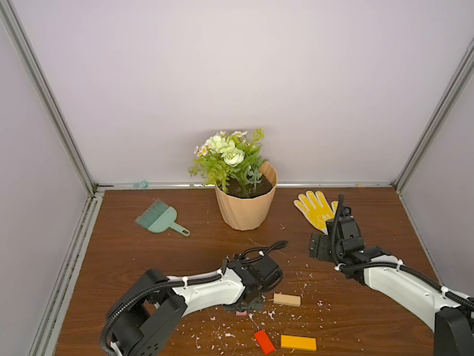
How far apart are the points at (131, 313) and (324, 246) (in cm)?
52.0
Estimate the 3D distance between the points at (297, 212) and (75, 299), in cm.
77.3
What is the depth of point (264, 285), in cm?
75.2
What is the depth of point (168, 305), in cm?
49.6
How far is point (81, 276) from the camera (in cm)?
100.3
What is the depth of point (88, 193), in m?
1.259
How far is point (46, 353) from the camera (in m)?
0.876
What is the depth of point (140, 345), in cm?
48.8
